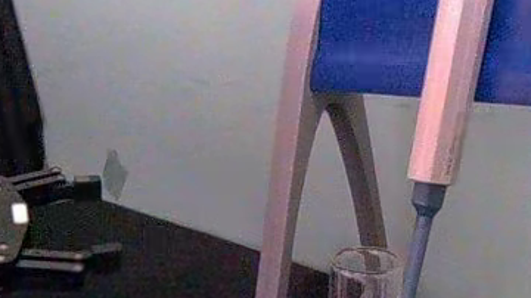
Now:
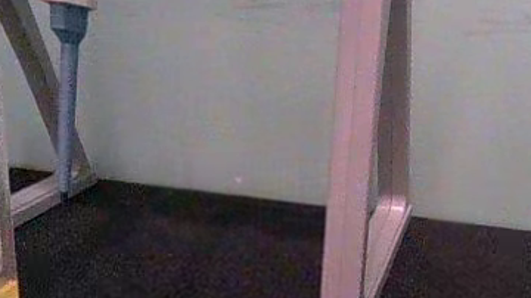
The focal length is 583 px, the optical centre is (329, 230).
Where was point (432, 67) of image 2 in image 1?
out of view
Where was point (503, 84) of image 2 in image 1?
out of view
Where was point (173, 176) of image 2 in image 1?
out of view
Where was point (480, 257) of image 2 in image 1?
out of view
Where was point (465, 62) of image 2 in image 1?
out of view
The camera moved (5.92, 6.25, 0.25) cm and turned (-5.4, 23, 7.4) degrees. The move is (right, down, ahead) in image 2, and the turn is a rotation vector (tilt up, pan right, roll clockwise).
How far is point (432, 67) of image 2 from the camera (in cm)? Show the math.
In image 1: out of view, so can't triangulate
Depth ≈ 40.6 cm
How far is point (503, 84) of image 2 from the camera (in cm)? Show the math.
In image 1: out of view, so can't triangulate
Depth ≈ 39.8 cm
